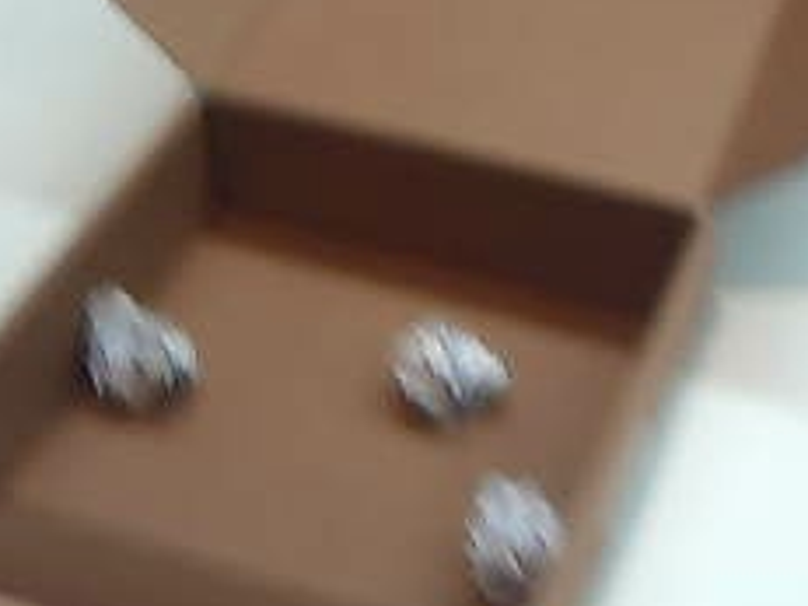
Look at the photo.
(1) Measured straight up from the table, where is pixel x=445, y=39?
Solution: It's 66 mm up.
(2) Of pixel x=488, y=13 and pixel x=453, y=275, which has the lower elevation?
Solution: Pixel x=453, y=275 is lower.
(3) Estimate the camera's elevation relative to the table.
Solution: It's 441 mm up.
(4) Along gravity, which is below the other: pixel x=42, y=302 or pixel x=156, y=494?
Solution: It's pixel x=156, y=494.
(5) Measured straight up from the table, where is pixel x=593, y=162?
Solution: Its height is 61 mm.
